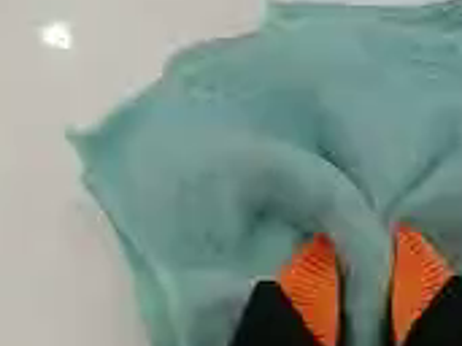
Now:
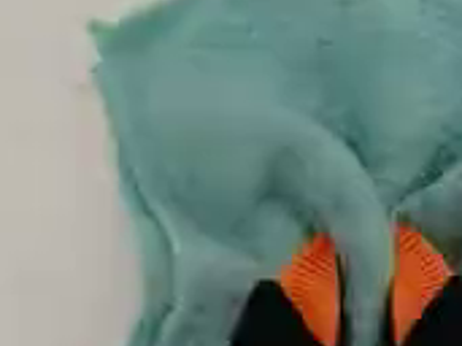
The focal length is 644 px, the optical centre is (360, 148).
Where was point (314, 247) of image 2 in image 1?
moved
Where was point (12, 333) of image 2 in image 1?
out of view
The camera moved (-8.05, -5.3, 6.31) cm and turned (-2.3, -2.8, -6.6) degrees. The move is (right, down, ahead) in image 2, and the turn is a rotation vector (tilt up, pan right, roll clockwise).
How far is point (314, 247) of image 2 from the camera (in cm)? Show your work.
In image 1: it moved, so can't triangulate
Estimated depth ~ 14.6 cm
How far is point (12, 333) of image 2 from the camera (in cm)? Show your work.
In image 1: out of view, so can't triangulate
Estimated depth ~ 20.9 cm
